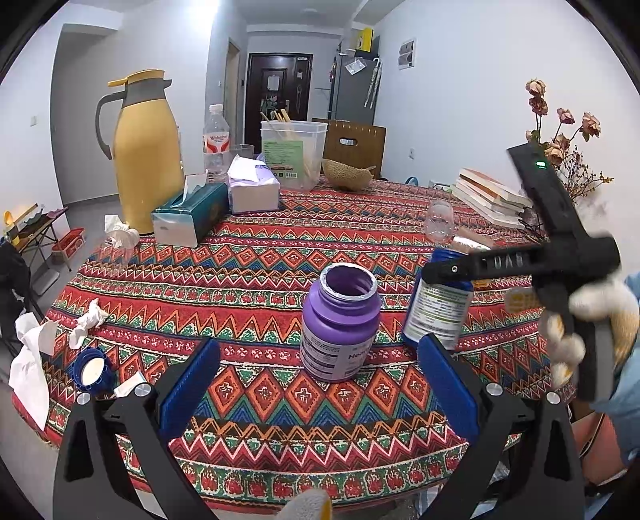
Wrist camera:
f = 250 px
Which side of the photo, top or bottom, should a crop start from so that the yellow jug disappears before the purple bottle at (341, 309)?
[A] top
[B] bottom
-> [A]
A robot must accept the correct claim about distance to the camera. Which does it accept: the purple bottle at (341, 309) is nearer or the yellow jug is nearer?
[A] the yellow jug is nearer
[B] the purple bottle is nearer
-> [B]
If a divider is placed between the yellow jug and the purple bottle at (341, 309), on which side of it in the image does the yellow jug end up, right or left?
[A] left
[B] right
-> [A]
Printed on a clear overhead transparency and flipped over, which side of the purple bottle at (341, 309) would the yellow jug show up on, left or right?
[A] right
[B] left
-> [A]
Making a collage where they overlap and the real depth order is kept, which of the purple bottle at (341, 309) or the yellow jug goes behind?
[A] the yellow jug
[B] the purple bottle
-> [A]
